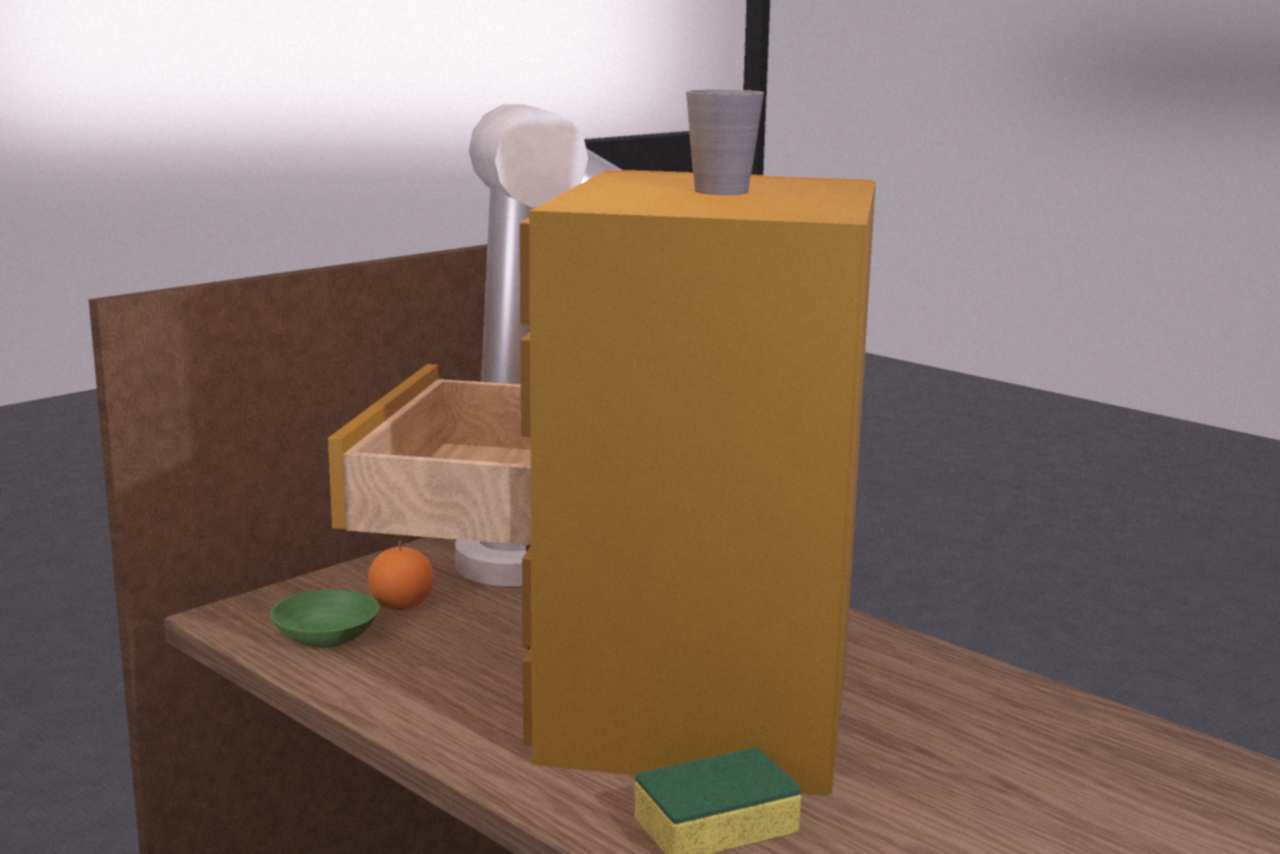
[INFO] distance between the cup at x=723, y=138 and the bowl at x=325, y=616 (feet): 2.2
[INFO] foreground pick, the bowl at x=325, y=616 vs the sponge at x=717, y=803: sponge
[INFO] depth at point x=532, y=567 (feet): 4.0
[INFO] foreground pick, point x=714, y=407 vs point x=424, y=574: point x=714, y=407
[INFO] point x=573, y=382 camera distance (feet): 3.8
[INFO] lens-to-cup at x=723, y=138 distance (feet): 4.0
[INFO] point x=783, y=826 z distance from camera (feet): 3.8
